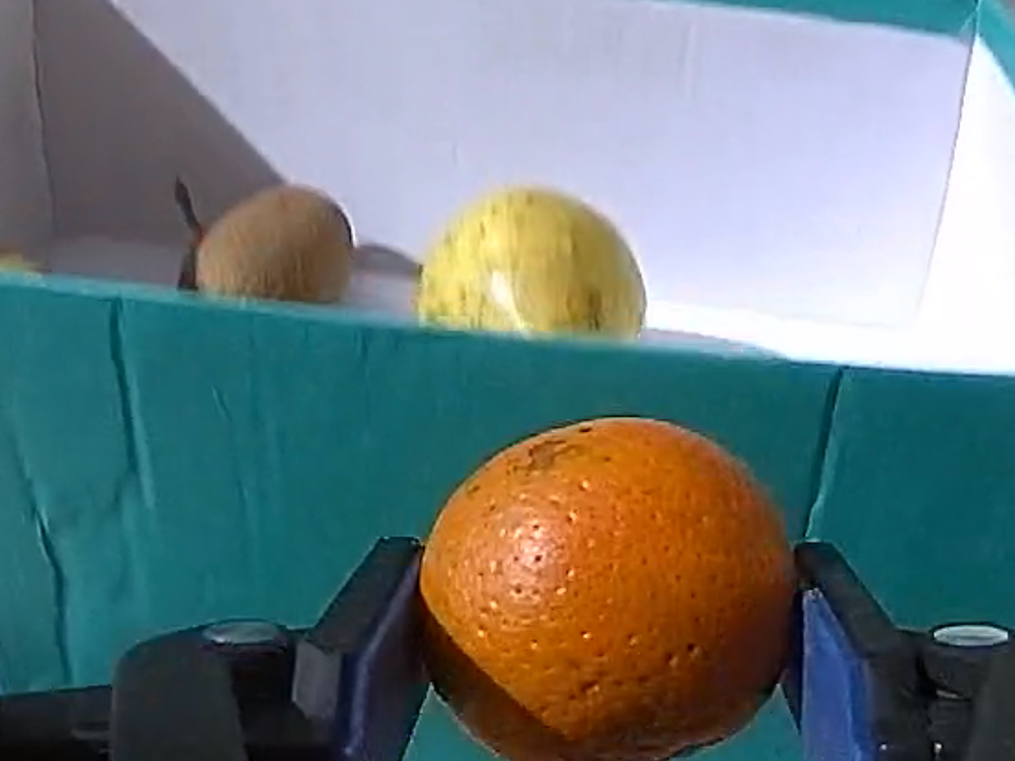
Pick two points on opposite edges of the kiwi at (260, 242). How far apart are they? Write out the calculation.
Real span ≈ 4.3 cm
Endpoints: (199, 239), (354, 247)
Span in pixels = sqrt((354 - 199)^2 + (247 - 239)^2) = 155 px
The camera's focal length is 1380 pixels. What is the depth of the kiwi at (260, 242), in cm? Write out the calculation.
Depth = focal length * real span / span in pixels = 1380 * 4.3 / 155 = 38.3 cm
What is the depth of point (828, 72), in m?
0.374
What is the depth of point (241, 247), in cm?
35.7
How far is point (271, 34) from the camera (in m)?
0.388
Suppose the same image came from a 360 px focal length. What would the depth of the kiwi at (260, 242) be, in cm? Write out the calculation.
Depth = focal length * real span / span in pixels = 360 * 4.3 / 155 = 10.0 cm
